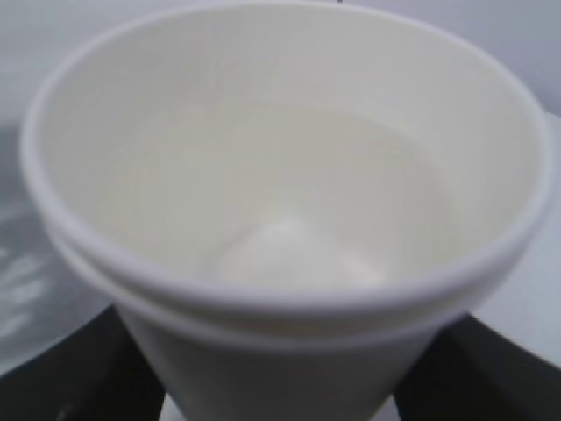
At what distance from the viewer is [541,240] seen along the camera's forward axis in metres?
0.214

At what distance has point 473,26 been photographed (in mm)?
351

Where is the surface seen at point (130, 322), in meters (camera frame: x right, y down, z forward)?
(-0.029, 0.025, 0.083)

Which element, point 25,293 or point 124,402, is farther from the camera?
point 25,293

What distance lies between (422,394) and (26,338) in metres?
0.128

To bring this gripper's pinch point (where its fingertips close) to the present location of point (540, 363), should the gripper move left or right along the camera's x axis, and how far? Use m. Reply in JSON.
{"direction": "right", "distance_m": 0.044}

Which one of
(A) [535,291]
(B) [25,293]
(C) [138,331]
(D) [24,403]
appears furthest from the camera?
(A) [535,291]

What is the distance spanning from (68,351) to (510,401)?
0.228 feet

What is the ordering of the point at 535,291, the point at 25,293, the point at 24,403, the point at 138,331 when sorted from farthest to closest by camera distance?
the point at 535,291 > the point at 25,293 > the point at 138,331 > the point at 24,403

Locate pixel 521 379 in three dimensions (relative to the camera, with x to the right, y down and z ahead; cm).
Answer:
(3.6, 2.8, 6.6)

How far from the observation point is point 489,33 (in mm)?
344

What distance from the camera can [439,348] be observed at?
0.260ft

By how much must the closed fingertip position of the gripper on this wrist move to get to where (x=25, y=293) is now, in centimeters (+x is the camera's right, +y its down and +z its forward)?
(-9.3, 1.1, 3.8)

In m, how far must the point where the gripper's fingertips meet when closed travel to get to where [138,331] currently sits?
0.047

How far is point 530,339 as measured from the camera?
0.543ft

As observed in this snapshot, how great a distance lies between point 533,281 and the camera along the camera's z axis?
0.192 metres

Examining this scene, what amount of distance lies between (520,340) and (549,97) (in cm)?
23.6

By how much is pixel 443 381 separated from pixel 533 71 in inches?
12.83

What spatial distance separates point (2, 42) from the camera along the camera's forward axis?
33.2 centimetres

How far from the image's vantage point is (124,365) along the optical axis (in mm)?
74

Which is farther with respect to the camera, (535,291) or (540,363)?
(535,291)

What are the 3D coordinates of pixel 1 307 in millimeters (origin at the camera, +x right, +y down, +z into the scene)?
(-99, 40, 153)

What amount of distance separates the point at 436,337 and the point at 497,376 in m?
0.016

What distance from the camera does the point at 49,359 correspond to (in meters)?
0.072

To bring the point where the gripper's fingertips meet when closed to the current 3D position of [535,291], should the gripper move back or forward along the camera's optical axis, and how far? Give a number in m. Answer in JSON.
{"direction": "forward", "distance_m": 0.065}

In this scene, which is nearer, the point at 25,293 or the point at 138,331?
the point at 138,331
